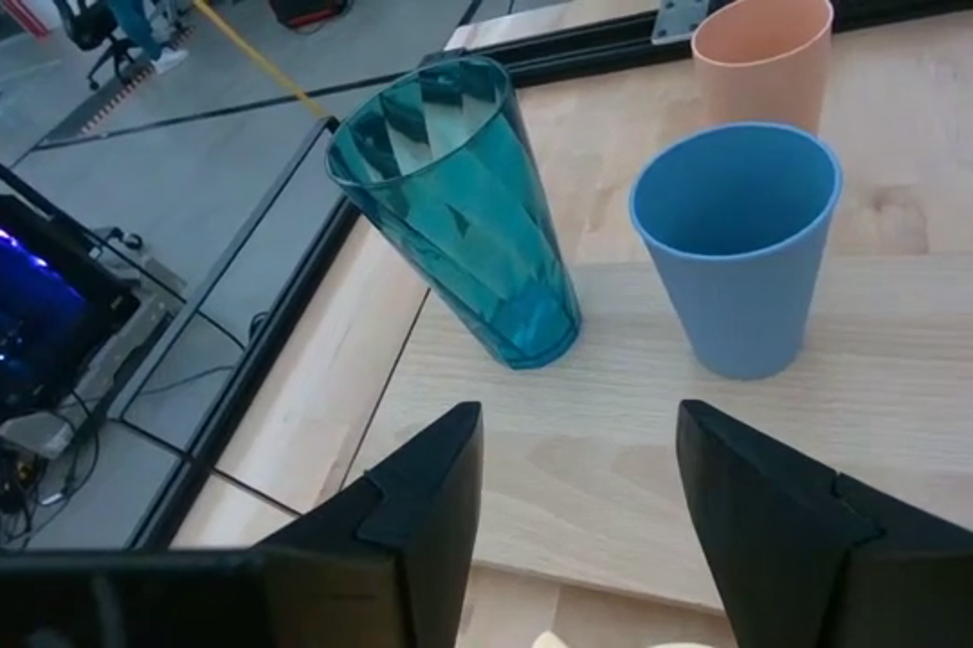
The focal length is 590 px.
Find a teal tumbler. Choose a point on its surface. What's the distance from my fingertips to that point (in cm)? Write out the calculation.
Where the fingertips would meet: pixel (583, 432), depth ≈ 11.0 cm
Teal tumbler: pixel (462, 207), depth ≈ 24.6 cm
Ahead = object depth - fingertip depth = 24.6 - 11.0 = 13.6 cm
Right of the fingertips ≈ -3.8 cm
Down from the fingertips ≈ -7.1 cm
Straight-line distance = sqrt(ahead^2 + right^2 + down^2) = sqrt(13.6^2 + (-3.8)^2 + (-7.1)^2) = 15.8 cm
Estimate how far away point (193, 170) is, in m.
2.987
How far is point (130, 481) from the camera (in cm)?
168.5
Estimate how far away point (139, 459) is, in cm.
172.5
